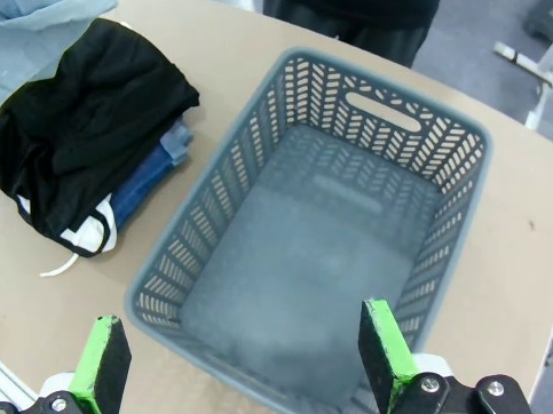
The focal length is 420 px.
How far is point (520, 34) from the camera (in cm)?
169.9
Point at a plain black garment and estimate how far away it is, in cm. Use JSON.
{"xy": [70, 136], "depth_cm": 43.4}
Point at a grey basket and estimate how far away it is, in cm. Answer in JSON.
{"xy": [326, 205], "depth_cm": 46.2}
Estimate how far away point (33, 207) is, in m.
0.423
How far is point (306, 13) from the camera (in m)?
0.722
